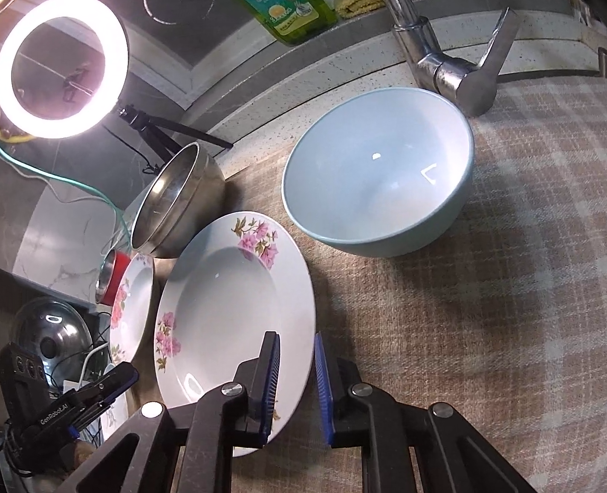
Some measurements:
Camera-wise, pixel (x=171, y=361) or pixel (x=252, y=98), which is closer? It looks like pixel (x=171, y=361) is nearer.
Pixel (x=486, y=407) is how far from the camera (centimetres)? Maybe 9.2 centimetres.
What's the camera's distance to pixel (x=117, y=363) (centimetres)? About 27.7 centimetres from the camera.
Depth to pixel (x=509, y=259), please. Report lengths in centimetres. It's about 11.5 centimetres away.
